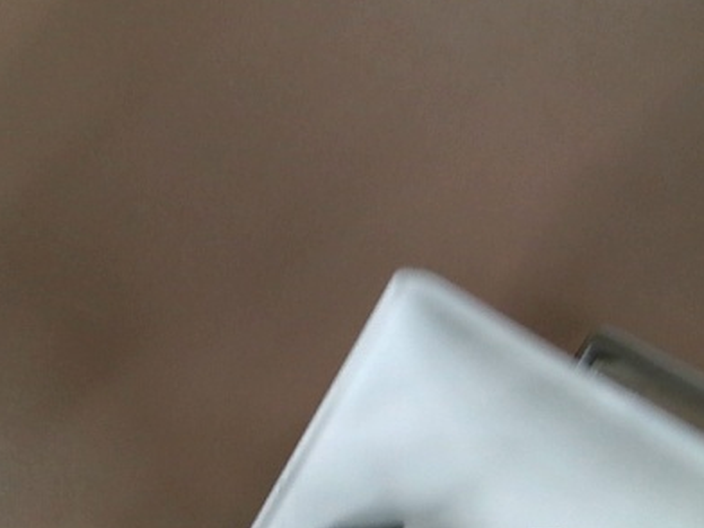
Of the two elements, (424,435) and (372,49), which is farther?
(372,49)

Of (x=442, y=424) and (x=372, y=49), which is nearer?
(x=442, y=424)

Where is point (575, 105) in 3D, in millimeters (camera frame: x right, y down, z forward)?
(135, -96, 419)

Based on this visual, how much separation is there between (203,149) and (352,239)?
107 millimetres

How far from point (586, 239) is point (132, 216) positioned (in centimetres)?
28.3

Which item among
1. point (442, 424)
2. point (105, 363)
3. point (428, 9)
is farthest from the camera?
point (105, 363)

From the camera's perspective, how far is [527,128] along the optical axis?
42.2 cm

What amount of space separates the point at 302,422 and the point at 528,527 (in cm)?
23.1

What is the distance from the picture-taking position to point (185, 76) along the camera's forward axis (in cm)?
43.0

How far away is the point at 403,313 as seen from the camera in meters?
0.221

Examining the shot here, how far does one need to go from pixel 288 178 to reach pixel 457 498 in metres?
0.251

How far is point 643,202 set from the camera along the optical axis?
42.1 centimetres

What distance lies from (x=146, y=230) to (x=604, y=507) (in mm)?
318

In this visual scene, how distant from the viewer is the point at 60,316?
44.9cm

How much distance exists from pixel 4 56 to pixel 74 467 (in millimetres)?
265

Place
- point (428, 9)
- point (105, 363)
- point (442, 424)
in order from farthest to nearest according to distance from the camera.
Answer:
point (105, 363), point (428, 9), point (442, 424)

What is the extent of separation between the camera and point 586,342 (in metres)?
0.429

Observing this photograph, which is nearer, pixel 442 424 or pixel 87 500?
pixel 442 424

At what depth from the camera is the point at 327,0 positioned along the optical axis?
42.2 cm

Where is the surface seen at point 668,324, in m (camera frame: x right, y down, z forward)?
(0.198, 0.038, 0.426)

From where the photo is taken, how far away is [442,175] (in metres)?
0.428

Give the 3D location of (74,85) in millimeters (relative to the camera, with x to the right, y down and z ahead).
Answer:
(-170, -109, 434)

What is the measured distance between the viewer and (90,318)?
44.8 centimetres
